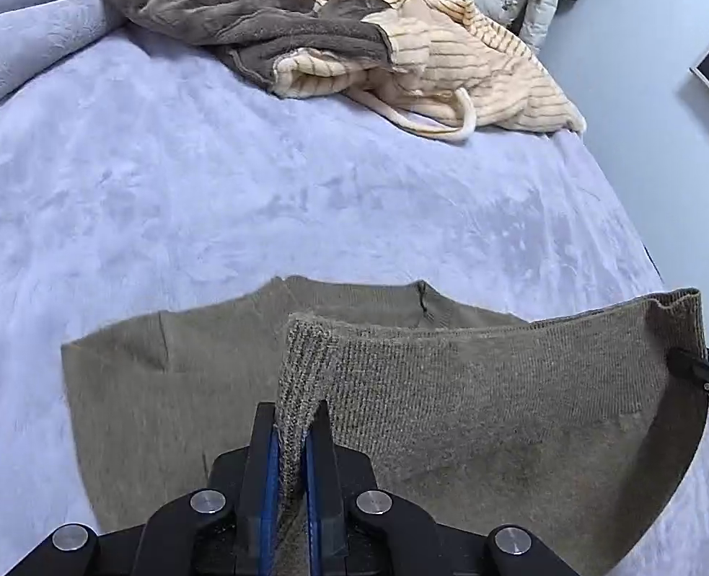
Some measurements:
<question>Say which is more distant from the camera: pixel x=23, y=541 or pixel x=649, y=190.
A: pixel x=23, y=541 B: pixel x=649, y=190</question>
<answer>B</answer>
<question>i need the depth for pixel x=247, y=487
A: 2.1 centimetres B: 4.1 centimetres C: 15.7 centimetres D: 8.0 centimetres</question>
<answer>D</answer>
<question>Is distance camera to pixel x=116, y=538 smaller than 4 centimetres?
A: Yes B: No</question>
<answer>B</answer>
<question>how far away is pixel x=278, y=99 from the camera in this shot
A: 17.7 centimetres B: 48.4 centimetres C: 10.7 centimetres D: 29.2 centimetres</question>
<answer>B</answer>
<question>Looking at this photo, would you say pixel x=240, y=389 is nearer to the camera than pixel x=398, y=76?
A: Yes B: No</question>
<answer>A</answer>
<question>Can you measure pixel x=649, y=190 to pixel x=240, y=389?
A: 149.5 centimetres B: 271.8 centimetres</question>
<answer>A</answer>
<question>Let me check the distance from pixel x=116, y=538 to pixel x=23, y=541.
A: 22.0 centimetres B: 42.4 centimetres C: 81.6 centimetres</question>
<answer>A</answer>
